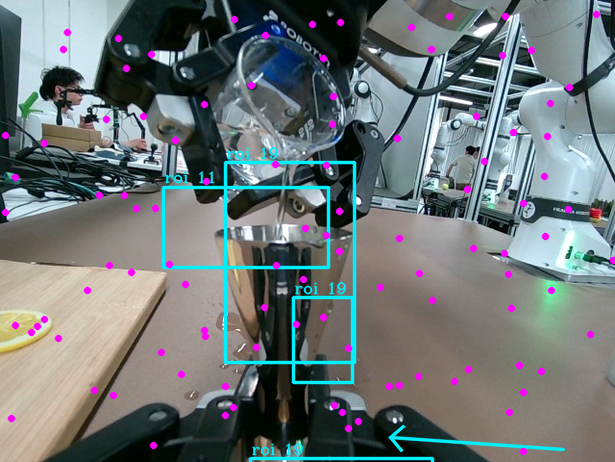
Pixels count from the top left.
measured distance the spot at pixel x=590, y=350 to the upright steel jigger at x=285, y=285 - 0.47 metres
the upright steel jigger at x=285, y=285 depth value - 0.11 metres
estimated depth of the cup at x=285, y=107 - 0.19 metres
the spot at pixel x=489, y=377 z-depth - 0.33 metres
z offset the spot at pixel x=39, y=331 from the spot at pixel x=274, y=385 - 0.14 metres
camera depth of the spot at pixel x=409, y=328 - 0.41 metres
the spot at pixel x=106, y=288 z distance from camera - 0.35 metres
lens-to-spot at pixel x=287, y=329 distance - 0.11 metres
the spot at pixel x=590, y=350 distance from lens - 0.42 metres
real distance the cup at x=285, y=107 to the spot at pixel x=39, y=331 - 0.23 metres
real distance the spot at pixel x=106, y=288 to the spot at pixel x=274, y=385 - 0.29 metres
